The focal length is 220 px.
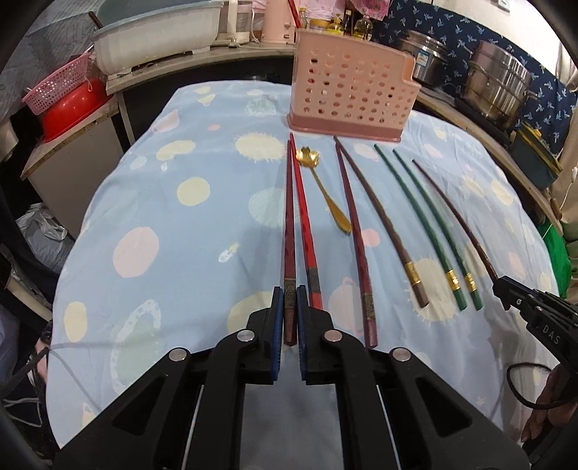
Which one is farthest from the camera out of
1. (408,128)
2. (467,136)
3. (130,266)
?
(467,136)

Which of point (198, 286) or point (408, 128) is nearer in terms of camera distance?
point (198, 286)

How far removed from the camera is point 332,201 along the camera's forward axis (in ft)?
0.678

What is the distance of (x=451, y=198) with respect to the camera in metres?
0.240

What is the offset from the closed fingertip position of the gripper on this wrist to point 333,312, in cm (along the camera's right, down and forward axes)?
(3.0, 1.8, 1.4)

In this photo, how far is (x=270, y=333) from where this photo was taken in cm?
7.6

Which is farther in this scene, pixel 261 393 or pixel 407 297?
pixel 407 297

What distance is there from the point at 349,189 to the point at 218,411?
21.5 cm

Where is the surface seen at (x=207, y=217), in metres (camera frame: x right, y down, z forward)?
(-0.069, -0.015, 0.180)

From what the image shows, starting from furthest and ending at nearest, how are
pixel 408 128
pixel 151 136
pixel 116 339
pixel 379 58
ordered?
pixel 408 128 → pixel 151 136 → pixel 379 58 → pixel 116 339

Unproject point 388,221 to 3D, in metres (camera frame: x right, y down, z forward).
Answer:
(0.094, -0.012, 0.196)

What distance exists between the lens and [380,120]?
0.279 meters

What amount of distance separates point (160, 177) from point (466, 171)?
0.466 metres

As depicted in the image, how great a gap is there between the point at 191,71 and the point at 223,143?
0.446m

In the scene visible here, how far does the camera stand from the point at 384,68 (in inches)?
8.12

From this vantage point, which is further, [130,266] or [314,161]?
[314,161]

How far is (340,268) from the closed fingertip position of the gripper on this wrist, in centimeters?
5.3

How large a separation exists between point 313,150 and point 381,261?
0.146m

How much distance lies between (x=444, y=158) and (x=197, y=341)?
1.399 ft

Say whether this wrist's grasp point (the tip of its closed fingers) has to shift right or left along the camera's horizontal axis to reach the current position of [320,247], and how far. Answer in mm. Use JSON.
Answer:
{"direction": "right", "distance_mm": 25}

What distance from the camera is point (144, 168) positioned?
208mm

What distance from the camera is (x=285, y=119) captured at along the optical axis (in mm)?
303

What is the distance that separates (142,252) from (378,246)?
19.6cm

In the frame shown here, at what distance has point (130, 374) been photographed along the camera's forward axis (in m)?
0.094

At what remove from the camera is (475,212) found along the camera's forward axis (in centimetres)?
23.0

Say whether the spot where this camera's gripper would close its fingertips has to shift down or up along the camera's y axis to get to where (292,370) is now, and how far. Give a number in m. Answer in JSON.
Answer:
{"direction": "down", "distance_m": 0.047}

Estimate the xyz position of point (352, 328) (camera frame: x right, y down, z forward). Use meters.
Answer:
(0.043, 0.064, 0.138)
